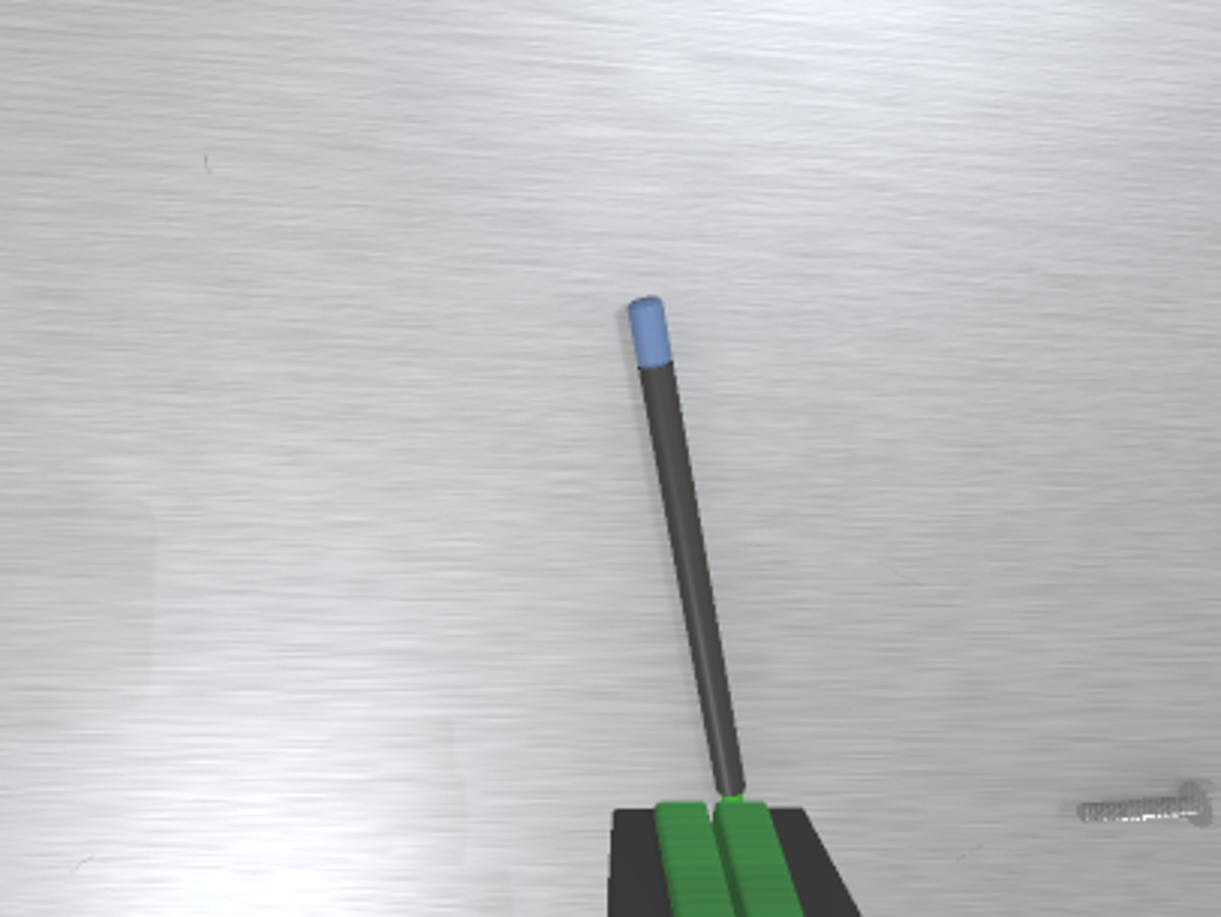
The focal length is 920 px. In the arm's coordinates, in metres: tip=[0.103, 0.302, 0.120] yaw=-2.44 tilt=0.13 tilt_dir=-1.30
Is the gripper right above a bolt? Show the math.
Bolt: pixel (1189, 801)
Going straight down, the gripper lands at: (592, 540)
Error right in the picture ≈ 0.161 m
Error up in the picture ≈ -0.074 m
Picture right, in the arm's axes = (cos(yaw), sin(yaw)) = (cos(-2.44), sin(-2.44)) = (-0.764, -0.645)
Picture up, in the arm's axes = (-sin(yaw), cos(yaw)) = (0.645, -0.764)
Move = error right × picture right + error up × picture up = 0.161 × (-0.764, -0.645) + (-0.074) × (0.645, -0.764) = (-0.171, -0.047) m
New position = tip + move = (0.103, 0.302) + (-0.171, -0.047) = (-0.068, 0.255) m
Distance to move = √((-0.171)² + (-0.047)²) = 0.177 m
Lined up (within 0.02 m)? 0.177 ≥ 0.02, so no
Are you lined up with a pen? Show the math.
Pen: pixel (687, 539)
Going straight down, the gripper lands at: (592, 540)
Error right in the picture ≈ 0.021 m
Error up in the picture ≈ 0.003 m
Picture right, in the arm's axes = (cos(yaw), sin(yaw)) = (cos(-2.44), sin(-2.44)) = (-0.764, -0.645)
Picture up, in the arm's axes = (-sin(yaw), cos(yaw)) = (0.645, -0.764)
Move = error right × picture right + error up × picture up = 0.021 × (-0.764, -0.645) + 0.003 × (0.645, -0.764) = (-0.014, -0.016) m
New position = tip + move = (0.103, 0.302) + (-0.014, -0.016) = (0.089, 0.286) m
Distance to move = √((-0.014)² + (-0.016)²) = 0.021 m
Lined up (within 0.02 m)? 0.021 ≥ 0.02, so no
